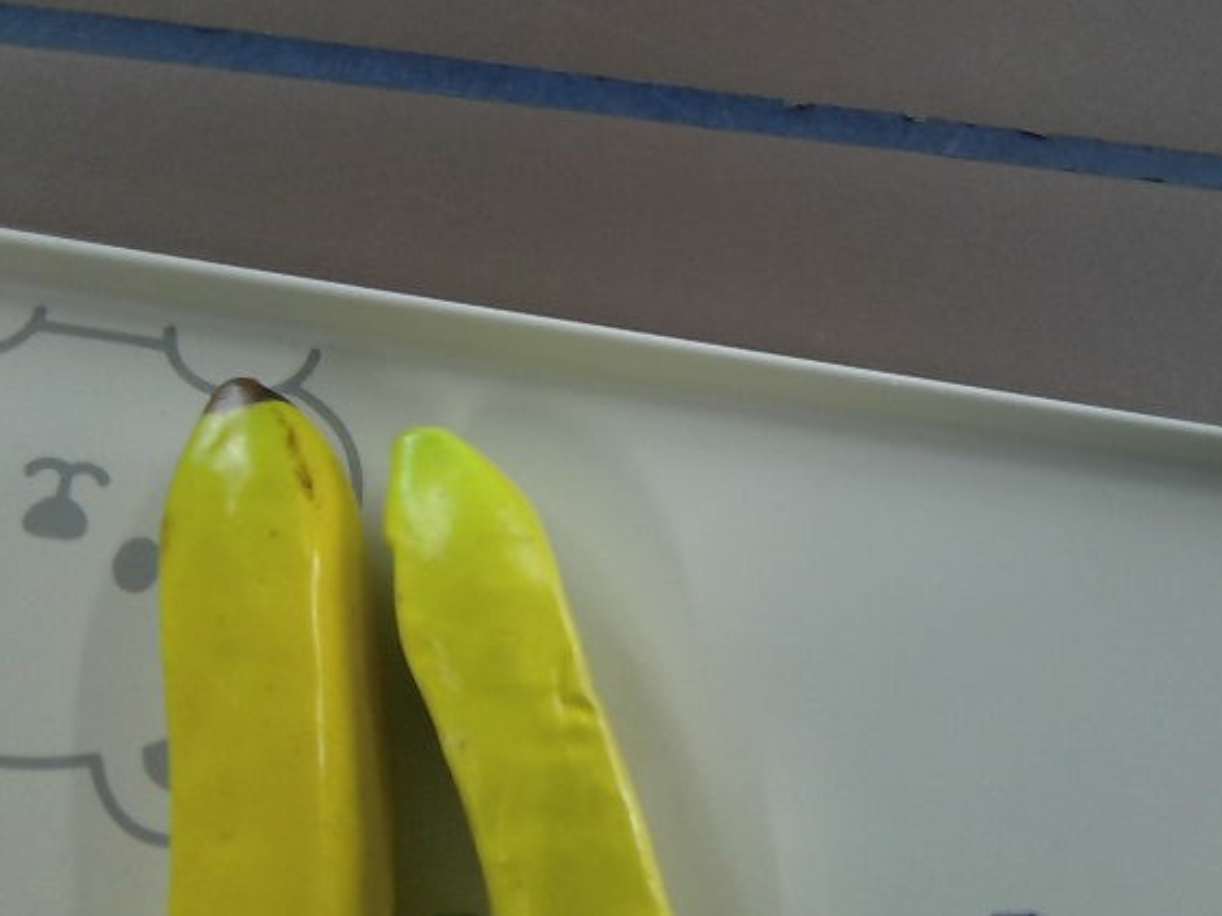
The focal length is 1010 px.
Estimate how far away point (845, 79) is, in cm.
24.9
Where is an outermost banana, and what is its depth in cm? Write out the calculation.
Position in the image: (281, 786)
Edges: (164, 655), (372, 649)
Apparent size = √((372 - 164)² + (655 - 649)²) = 208 px
Actual size ≈ 3.4 cm
Distance from the camera = focal length · actual size / apparent size = 1010 · 3.4 / 208 = 16.5 cm
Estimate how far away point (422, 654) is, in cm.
17.8
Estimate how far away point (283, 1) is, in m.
0.231
